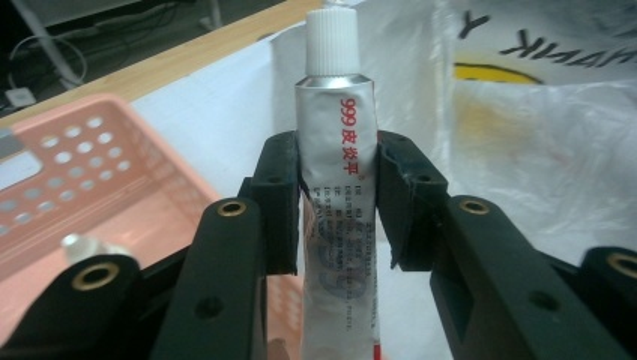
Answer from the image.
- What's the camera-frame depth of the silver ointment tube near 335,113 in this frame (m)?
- 0.082 metres
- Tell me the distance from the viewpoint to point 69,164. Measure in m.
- 0.241 metres
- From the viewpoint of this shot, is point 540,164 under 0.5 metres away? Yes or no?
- yes
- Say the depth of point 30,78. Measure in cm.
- 136.4 centimetres
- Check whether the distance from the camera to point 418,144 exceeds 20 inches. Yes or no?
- no
